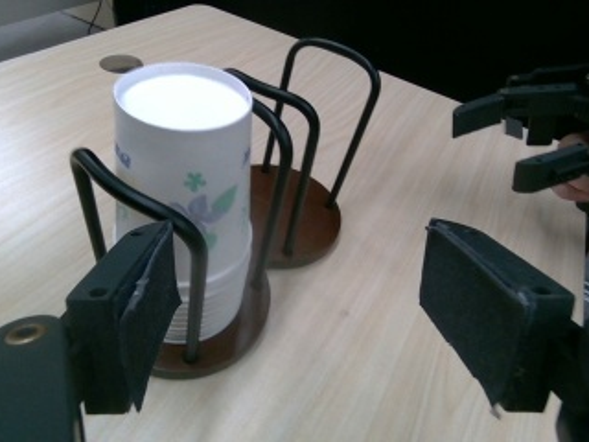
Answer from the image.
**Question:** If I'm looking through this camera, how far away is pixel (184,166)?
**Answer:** 0.145 m

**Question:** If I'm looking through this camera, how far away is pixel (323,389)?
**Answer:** 0.233 m

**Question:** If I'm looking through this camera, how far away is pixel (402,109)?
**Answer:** 0.499 m

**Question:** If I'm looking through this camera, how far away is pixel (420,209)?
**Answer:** 0.368 m

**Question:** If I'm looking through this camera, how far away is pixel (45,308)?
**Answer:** 0.231 m

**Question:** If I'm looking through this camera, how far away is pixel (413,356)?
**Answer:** 0.261 m

